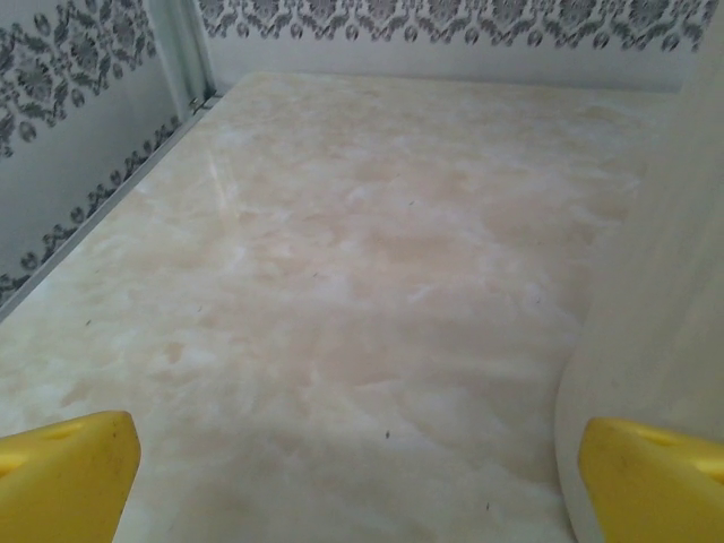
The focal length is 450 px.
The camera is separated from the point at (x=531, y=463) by 18.3 centimetres.
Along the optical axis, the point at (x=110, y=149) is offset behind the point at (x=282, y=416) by 20.6 centimetres.
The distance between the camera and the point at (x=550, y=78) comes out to 44.7 centimetres.
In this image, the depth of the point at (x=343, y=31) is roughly 45.4 centimetres.
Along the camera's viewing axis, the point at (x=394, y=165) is 35.1 centimetres out.
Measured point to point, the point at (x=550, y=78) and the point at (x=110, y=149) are 43.4 centimetres apart.
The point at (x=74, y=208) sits 37.4 centimetres from the camera.
